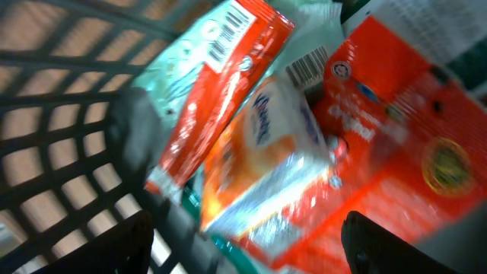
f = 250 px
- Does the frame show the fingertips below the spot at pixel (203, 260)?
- no
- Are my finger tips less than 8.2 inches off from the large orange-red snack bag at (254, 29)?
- yes
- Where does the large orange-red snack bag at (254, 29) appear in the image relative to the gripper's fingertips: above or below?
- above
